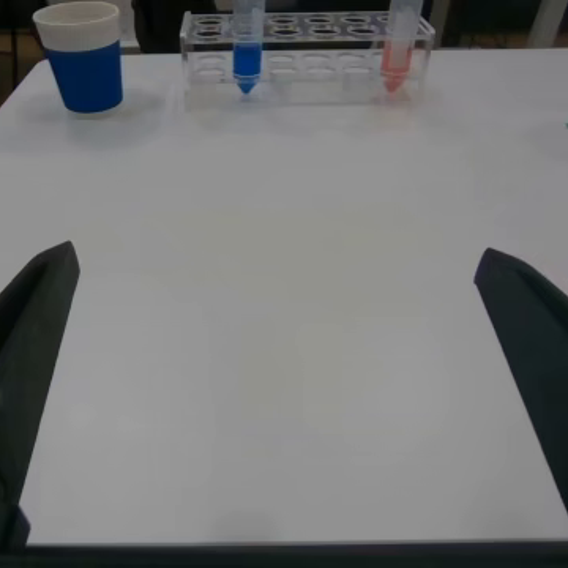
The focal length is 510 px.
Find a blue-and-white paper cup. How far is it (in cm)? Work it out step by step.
Pixel: (85, 56)
Endpoints: (47, 58), (118, 56)
Span in pixels = √((118 − 47)² + (58 − 56)²) = 71 px
True span ≈ 6.4 cm
Distance from the camera = focal length × true span / span in pixels = 510 × 6.4 / 71 = 46.0 cm
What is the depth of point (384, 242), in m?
0.354
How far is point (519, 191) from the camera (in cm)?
39.8
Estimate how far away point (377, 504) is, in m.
0.223
